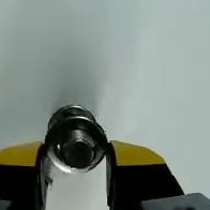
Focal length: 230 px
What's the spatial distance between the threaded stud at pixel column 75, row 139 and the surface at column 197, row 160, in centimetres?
14.0 cm
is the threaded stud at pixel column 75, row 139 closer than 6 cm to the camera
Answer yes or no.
no
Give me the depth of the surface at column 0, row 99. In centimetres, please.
16.8 cm
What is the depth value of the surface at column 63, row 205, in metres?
0.192 m
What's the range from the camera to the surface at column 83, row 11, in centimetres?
17.0 cm
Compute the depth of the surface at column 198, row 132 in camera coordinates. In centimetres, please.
20.6 cm
